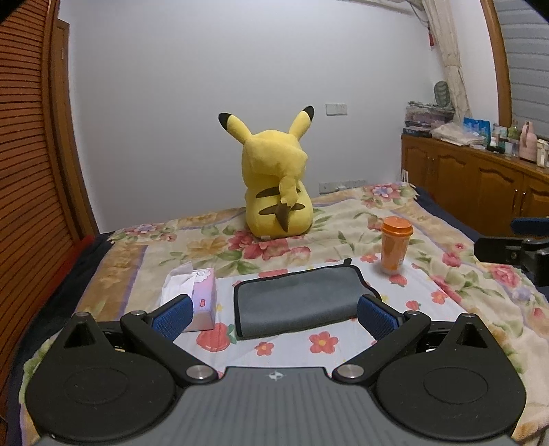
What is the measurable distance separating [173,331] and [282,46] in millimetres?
1914

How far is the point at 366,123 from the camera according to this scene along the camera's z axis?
1.769m

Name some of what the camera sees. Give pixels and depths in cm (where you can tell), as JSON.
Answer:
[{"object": "wooden cabinet", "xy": [480, 185], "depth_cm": 115.0}, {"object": "pink tissue box", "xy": [194, 297]}, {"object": "grey towel", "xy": [299, 298], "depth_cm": 54.2}, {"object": "yellow plush toy", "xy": [278, 192], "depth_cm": 82.6}, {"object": "orange lidded cup", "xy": [395, 245], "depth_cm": 56.5}]

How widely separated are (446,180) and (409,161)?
459 mm

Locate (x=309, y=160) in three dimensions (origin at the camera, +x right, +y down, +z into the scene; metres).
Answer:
(0.236, -0.578, 1.841)

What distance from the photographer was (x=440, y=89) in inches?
62.28

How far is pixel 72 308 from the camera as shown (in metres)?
0.498

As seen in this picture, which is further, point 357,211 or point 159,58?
point 159,58

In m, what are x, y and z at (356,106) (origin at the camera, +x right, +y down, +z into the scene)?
(0.603, -1.005, 1.699)

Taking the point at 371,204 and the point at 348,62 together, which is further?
the point at 348,62

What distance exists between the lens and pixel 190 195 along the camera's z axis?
1.782 meters

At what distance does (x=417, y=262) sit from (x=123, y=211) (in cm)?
194.5

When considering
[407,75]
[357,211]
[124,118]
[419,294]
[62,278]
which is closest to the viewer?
[419,294]

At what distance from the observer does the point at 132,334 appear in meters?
0.075

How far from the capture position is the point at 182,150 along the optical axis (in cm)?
163.3

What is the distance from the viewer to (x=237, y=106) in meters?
1.577

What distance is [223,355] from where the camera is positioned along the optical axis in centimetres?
42.7
